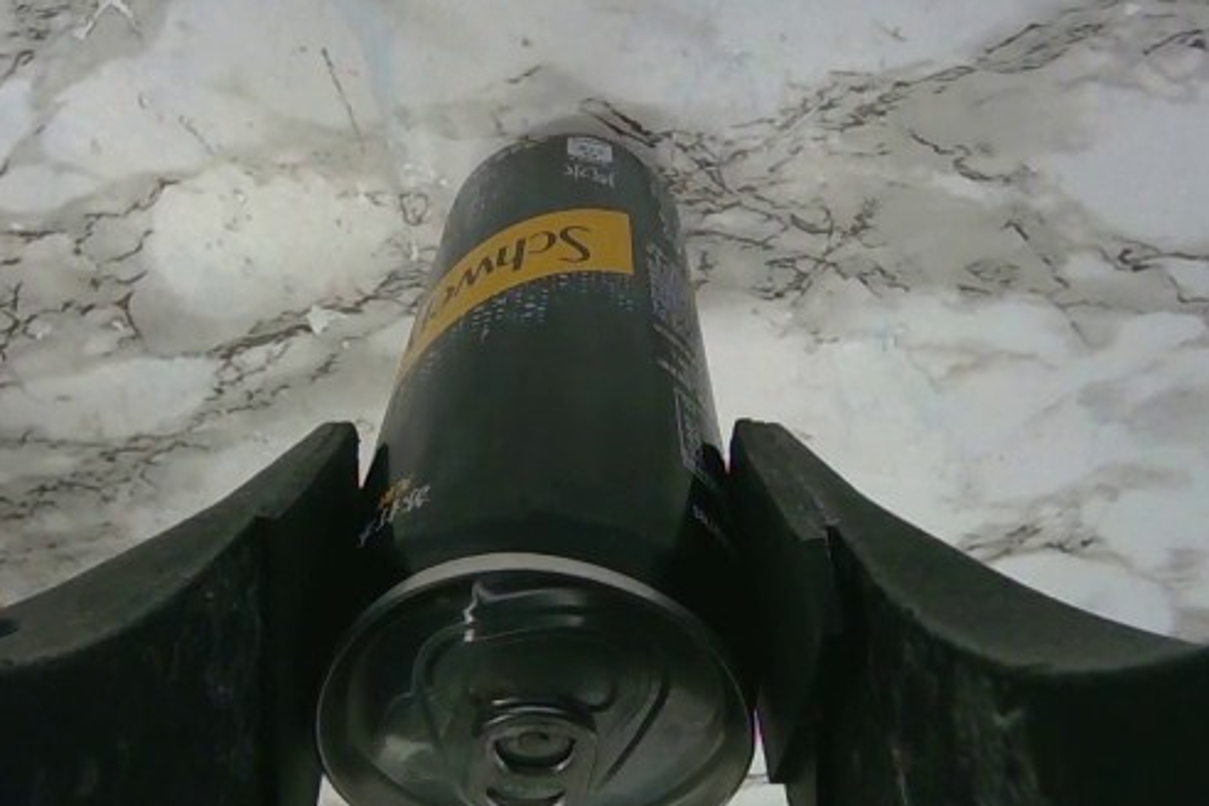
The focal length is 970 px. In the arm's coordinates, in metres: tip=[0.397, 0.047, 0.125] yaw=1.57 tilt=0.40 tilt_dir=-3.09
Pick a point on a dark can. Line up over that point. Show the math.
Dark can: at (534, 699)
Spot straight below the gripper: (547, 435)
Gap right in the picture ≈ 0.001 m
Gap up in the picture ≈ -0.007 m
Picture right, in the arm's axes = (cos(yaw), sin(yaw)) = (cos(1.57), sin(1.57)) = (0.001, 1.000)
Picture up, in the arm's axes = (-sin(yaw), cos(yaw)) = (-1.000, 0.001)
Move = gap right × picture right + gap up × picture up = 0.001 × (0.001, 1.000) + (-0.007) × (-1.000, 0.001) = (0.007, 0.001) m
Target = tip + move = (0.397, 0.047) + (0.007, 0.001) = (0.404, 0.048) m
Distance to move = √(0.007² + 0.001²) = 0.007 m
Lined up already (within 0.02 m)? 0.007 < 0.02, so yes
